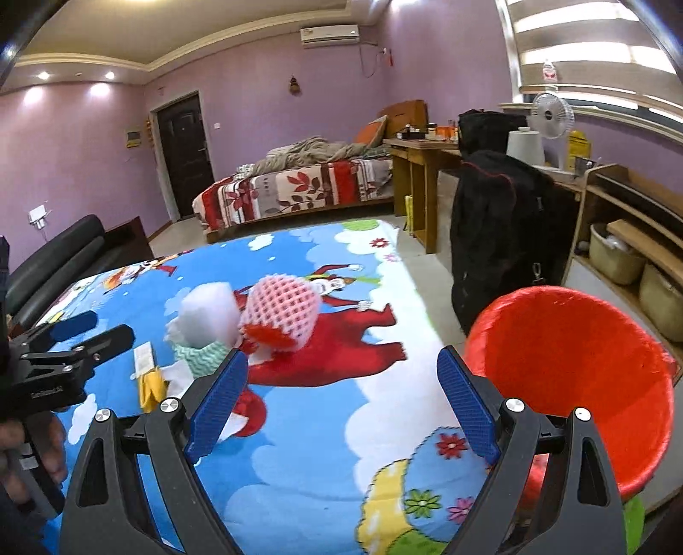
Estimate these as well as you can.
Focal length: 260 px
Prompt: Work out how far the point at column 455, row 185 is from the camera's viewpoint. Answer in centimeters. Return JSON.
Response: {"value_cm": 115.2}

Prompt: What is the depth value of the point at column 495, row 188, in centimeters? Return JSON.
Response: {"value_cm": 64.5}

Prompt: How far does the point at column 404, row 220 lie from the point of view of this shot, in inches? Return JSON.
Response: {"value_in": 87.3}

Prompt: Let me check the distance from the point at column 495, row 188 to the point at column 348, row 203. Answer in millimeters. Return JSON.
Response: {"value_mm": 1731}

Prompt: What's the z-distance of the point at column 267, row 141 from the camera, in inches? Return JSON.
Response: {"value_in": 127.4}

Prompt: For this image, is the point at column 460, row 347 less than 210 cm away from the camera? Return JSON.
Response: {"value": true}

